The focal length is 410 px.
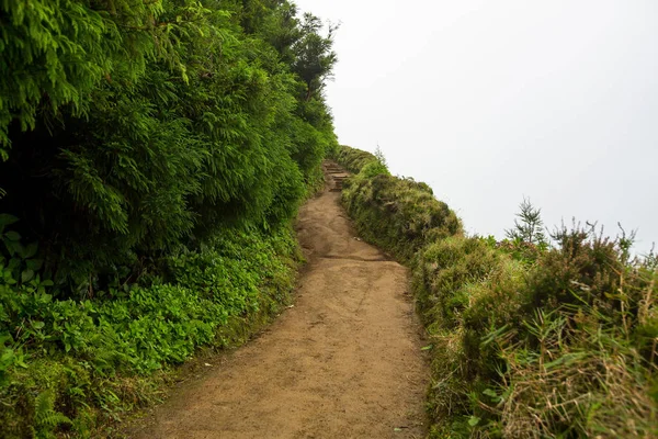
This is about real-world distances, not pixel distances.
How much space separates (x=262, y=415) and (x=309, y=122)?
14.0 meters

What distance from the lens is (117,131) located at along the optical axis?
4371 mm

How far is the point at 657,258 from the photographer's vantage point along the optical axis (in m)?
3.17

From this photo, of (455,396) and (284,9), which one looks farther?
(284,9)

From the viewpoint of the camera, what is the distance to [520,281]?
4613 mm

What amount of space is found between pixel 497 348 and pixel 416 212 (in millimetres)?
9728

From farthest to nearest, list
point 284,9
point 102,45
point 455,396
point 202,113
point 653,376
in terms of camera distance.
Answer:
point 284,9
point 202,113
point 455,396
point 102,45
point 653,376

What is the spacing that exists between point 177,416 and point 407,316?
16.5ft

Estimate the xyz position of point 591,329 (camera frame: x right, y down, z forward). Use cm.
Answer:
(175, 73, 272)

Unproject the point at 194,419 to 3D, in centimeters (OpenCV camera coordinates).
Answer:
(-139, 207, 422)

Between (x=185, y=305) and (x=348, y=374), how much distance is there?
2.53 m

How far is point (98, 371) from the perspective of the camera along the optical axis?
159 inches

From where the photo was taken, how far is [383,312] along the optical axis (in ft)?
27.5

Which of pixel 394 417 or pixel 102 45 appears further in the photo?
pixel 394 417

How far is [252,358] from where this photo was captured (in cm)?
595

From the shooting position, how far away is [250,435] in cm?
394

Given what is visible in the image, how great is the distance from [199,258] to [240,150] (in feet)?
7.12

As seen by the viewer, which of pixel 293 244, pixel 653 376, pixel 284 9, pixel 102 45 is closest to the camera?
pixel 653 376

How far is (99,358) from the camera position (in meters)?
4.12

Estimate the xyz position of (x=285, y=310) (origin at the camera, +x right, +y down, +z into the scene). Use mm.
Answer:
(-880, 1839, 8305)

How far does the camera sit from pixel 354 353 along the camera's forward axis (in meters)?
6.22

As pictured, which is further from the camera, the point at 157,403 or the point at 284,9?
the point at 284,9

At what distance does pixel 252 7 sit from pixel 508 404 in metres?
13.2
